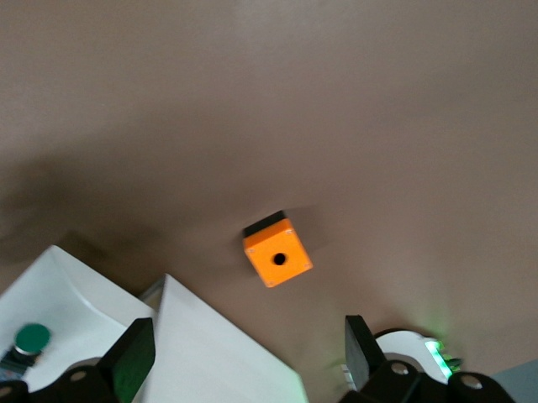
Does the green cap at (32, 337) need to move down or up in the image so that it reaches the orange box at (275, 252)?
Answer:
up
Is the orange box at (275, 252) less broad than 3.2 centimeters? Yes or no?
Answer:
no
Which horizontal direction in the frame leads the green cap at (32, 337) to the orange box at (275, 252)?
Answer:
right
